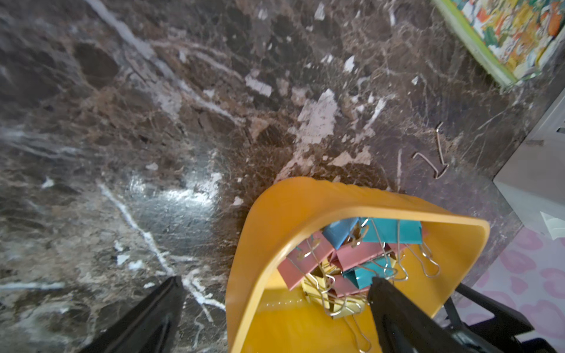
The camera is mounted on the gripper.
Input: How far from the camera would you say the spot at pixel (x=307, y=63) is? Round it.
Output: Roughly 0.13 meters from the viewpoint.
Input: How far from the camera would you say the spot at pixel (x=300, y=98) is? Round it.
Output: Roughly 0.13 meters from the viewpoint.
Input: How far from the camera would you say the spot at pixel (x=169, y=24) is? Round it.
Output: Roughly 0.10 meters from the viewpoint.
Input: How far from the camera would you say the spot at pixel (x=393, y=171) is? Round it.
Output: Roughly 0.20 meters from the viewpoint.
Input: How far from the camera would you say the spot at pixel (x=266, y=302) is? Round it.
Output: Roughly 0.21 meters from the viewpoint.
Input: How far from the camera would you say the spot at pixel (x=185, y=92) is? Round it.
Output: Roughly 0.11 meters from the viewpoint.
